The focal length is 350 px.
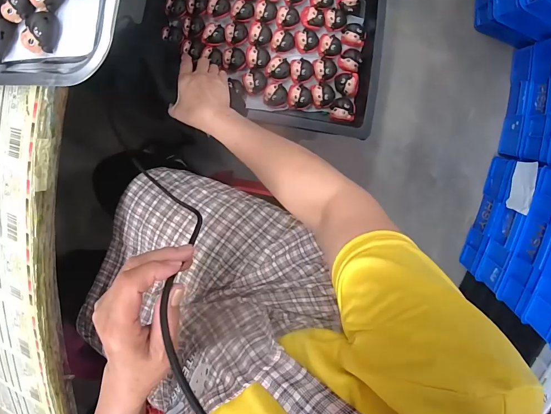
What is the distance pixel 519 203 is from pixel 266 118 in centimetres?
77.3

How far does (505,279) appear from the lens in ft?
2.746

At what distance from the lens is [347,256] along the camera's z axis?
29.3 centimetres

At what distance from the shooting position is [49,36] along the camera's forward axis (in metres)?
0.240

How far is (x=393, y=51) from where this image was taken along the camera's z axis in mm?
970

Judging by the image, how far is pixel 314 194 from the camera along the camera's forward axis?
14.91 inches

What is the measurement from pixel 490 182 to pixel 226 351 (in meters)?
1.086

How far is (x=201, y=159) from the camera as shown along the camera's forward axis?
1.087 m

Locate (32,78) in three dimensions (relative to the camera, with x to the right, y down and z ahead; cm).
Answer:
(-22.7, -11.2, 24.7)

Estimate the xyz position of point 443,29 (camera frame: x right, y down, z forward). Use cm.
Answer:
(58.5, -57.4, 95.3)

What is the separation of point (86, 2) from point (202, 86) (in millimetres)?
250

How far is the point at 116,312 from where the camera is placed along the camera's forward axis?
8.39 inches

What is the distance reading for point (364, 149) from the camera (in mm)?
998

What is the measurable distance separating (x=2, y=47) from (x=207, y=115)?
0.967ft

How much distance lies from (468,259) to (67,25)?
4.101ft

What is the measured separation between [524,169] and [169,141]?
3.653ft

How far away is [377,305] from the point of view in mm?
246

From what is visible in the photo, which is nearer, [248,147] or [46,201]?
[46,201]

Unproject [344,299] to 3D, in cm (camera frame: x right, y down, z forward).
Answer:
(5.7, 7.8, 27.8)
